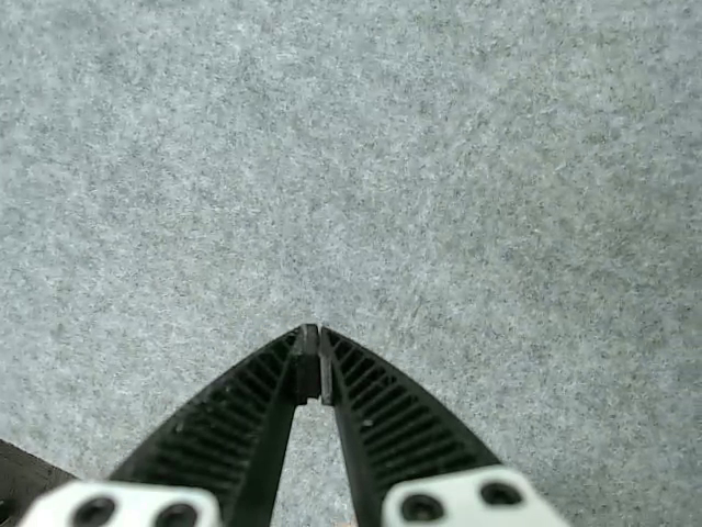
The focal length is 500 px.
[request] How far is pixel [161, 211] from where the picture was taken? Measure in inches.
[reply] 11.1 inches
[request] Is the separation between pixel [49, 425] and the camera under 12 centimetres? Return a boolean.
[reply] False
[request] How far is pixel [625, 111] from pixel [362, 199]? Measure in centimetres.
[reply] 13.8 centimetres
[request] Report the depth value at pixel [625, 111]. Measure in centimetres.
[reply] 24.9 centimetres
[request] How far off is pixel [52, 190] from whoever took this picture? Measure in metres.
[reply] 0.286 metres
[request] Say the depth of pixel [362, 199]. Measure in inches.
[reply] 10.5 inches
